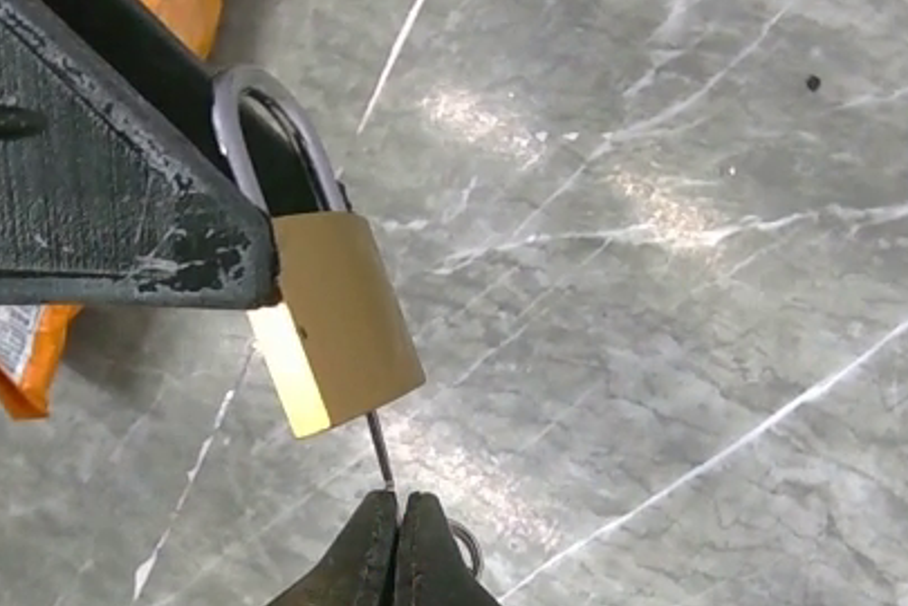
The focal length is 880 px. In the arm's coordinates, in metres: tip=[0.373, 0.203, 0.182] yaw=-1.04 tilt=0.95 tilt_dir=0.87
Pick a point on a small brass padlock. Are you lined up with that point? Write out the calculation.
Small brass padlock: at (339, 351)
Going straight down, the gripper lands at: (631, 458)
Gap right in the image ≈ 0.000 m
Gap up in the image ≈ 0.027 m
Image right, in the arm's axes = (cos(yaw), sin(yaw)) = (cos(-1.04), sin(-1.04)) = (0.506, -0.862)
Image up, in the arm's axes = (-sin(yaw), cos(yaw)) = (0.862, 0.506)
Move = gap right × image right + gap up × image up = 0.000 × (0.506, -0.862) + 0.027 × (0.862, 0.506) = (0.023, 0.014) m
Target = tip + move = (0.373, 0.203) + (0.023, 0.014) = (0.396, 0.217) m
Distance to move = √(0.023² + 0.014²) = 0.027 m
Lined up (within 0.02 m)? 0.027 ≥ 0.02, so no
